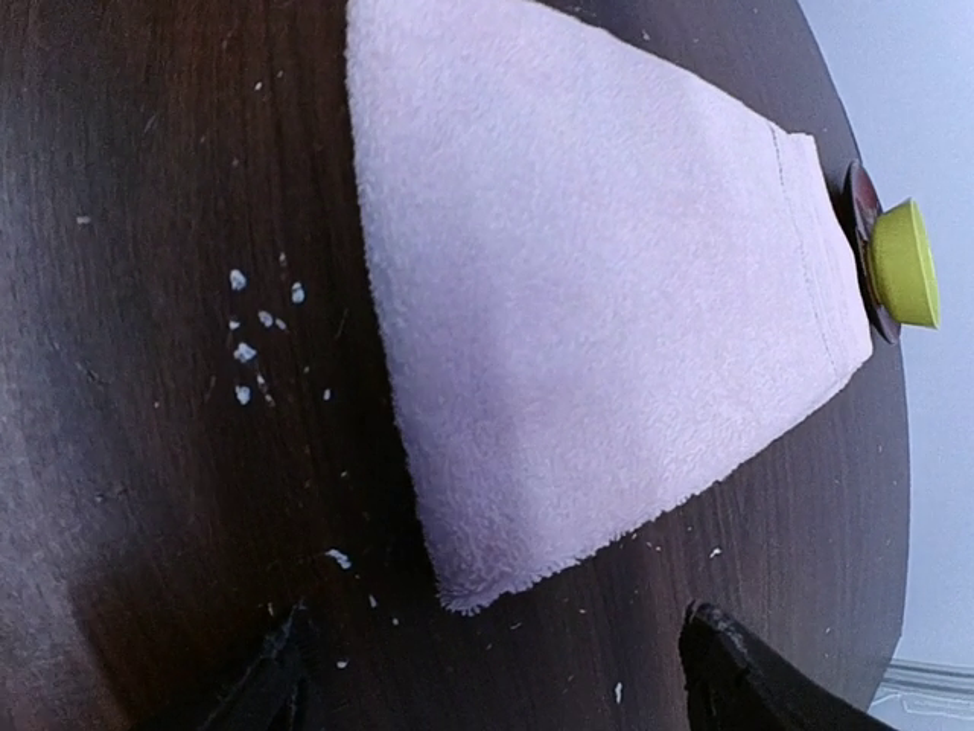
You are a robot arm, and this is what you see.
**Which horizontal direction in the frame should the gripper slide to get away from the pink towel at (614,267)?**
left

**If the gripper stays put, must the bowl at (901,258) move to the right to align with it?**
nope

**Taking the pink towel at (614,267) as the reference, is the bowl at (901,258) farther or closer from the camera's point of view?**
farther

